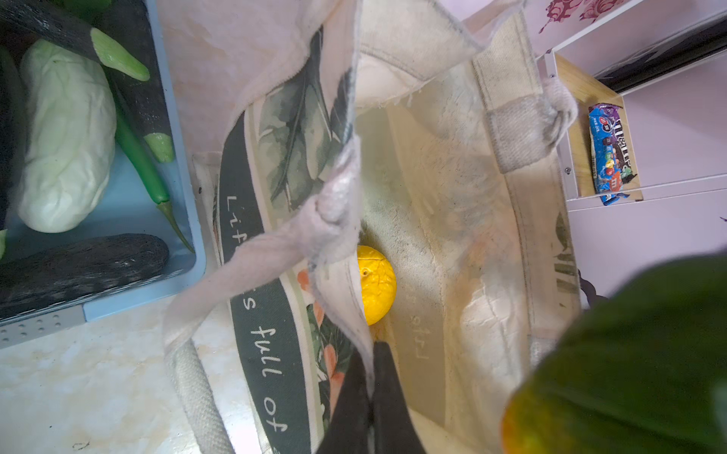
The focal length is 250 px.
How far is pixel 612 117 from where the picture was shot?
385mm

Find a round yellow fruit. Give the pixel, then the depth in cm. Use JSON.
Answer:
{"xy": [375, 284], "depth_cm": 24.1}

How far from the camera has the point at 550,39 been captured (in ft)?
1.67

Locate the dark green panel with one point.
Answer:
(241, 170)

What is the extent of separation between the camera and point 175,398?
228mm

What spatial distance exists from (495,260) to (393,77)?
0.492 ft

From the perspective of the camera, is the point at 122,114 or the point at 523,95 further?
the point at 122,114

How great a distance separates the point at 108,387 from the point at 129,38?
269 mm

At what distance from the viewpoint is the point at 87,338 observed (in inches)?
8.10

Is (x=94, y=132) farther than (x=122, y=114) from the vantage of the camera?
No

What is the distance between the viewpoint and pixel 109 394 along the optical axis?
0.682ft

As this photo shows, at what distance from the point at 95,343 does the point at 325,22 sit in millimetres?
290

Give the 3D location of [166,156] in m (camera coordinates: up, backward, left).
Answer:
(0.053, -0.239, 0.190)

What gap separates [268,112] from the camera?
108 mm

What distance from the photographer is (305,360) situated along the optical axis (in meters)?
0.13

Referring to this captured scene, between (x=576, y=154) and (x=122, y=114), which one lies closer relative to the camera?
(x=122, y=114)

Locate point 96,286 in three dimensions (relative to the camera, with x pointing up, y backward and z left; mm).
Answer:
(-50, -192, 205)

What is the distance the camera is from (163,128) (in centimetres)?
23.4

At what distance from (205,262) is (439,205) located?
0.594 feet
